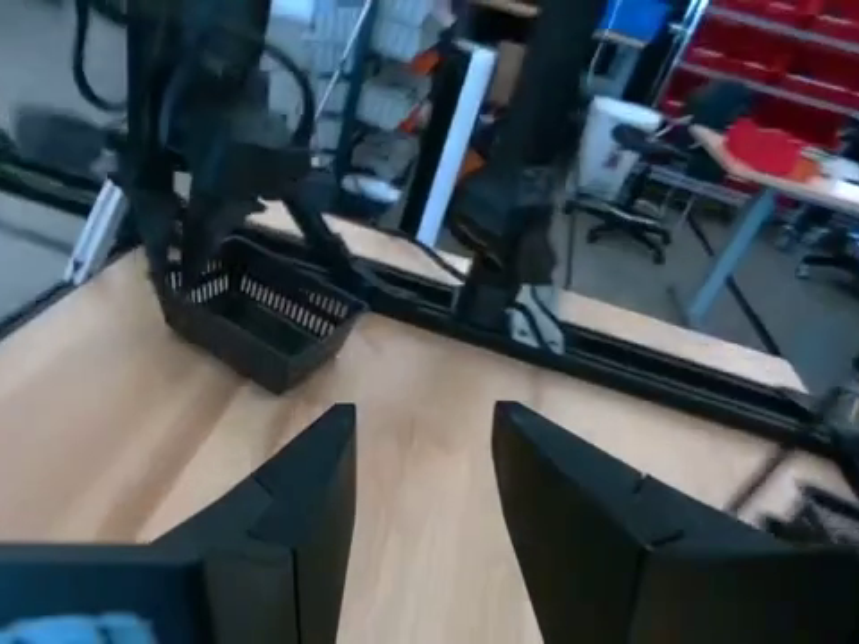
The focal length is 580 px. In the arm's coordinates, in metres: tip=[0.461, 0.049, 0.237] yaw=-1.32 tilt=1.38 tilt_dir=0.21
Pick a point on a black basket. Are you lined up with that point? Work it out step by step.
Black basket: at (260, 313)
Where the gripper would land if lowered straight down: below the image
Gap right in the image ~ -0.069 m
Gap up in the image ~ 0.375 m
Image right, in the arm's axes = (cos(yaw), sin(yaw)) = (cos(-1.32), sin(-1.32)) = (0.248, -0.969)
Image up, in the arm's axes = (-sin(yaw), cos(yaw)) = (0.969, 0.248)
Move = gap right * image right + gap up * image up = -0.069 * (0.248, -0.969) + 0.375 * (0.969, 0.248) = (0.346, 0.160) m
Target = tip + move = (0.461, 0.049) + (0.346, 0.160) = (0.807, 0.209) m
Length of the move = sqrt(0.346**2 + 0.160**2) = 0.381 m
Lined up (within 0.02 m)? 0.381 >= 0.02, so no
